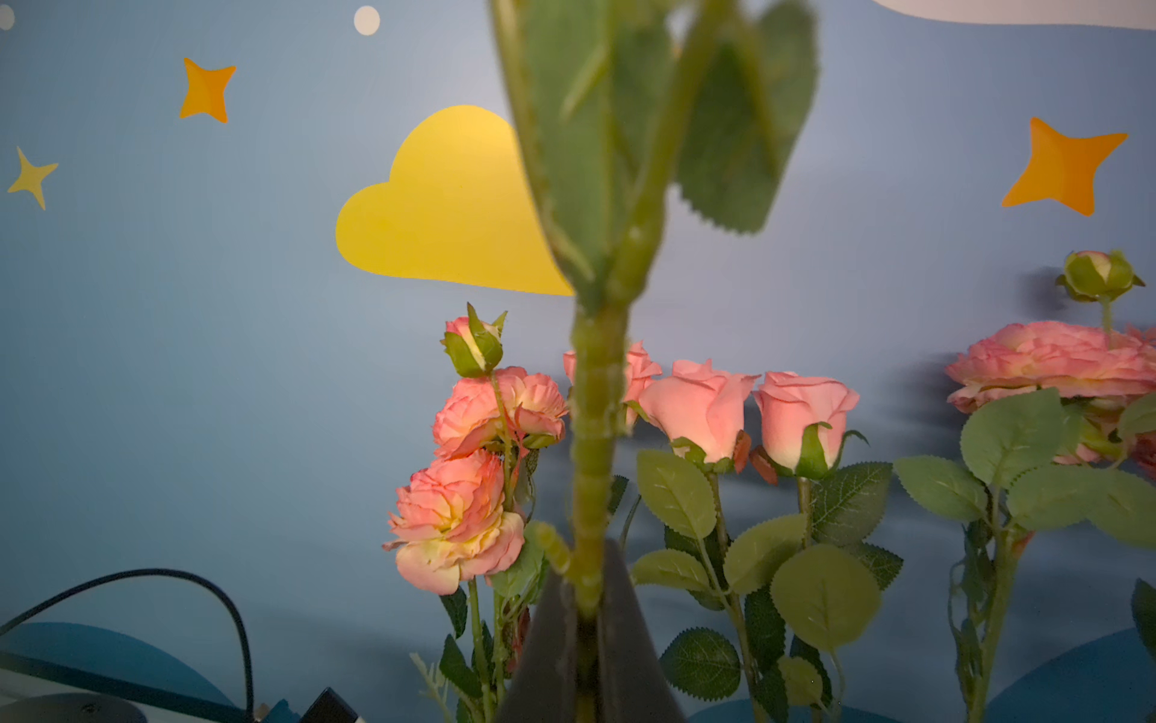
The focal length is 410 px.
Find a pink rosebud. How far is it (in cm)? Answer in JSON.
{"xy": [692, 402], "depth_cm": 22.8}
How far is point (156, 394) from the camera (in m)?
0.391
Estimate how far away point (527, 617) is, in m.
0.213
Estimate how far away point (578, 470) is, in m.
0.075
